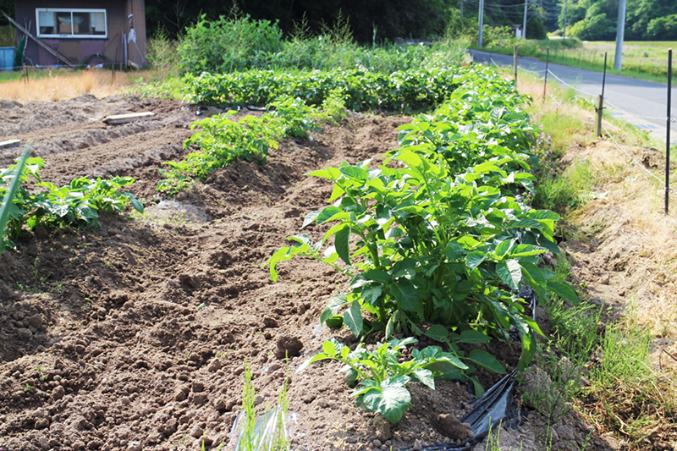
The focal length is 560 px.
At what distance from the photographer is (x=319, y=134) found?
28.6 ft

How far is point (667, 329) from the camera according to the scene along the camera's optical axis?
11.6 ft

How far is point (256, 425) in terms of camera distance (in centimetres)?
249

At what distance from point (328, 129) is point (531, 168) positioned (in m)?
3.82

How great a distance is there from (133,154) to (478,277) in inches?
210

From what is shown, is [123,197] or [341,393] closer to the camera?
[341,393]

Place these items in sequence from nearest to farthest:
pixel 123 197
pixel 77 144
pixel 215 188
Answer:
pixel 123 197
pixel 215 188
pixel 77 144

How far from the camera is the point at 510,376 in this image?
109 inches

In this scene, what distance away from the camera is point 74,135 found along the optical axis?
7836 mm

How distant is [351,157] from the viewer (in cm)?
776

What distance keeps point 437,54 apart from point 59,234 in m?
13.9

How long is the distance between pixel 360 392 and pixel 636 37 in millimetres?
81942

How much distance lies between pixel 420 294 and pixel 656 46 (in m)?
66.0

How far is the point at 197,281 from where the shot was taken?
4.16 meters

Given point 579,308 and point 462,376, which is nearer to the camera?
point 462,376

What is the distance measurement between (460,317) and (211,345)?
1.54 meters

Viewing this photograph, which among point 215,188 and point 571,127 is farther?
point 571,127

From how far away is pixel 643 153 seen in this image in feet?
22.7

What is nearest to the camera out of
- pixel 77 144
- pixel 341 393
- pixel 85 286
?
pixel 341 393

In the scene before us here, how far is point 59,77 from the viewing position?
14.1m

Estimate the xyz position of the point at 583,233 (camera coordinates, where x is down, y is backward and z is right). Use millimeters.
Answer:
(74, -5402, 2374)

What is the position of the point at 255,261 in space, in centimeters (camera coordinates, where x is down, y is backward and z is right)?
(30, -459, -69)

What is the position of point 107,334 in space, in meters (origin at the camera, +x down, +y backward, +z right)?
(0.67, -3.41, -1.41)
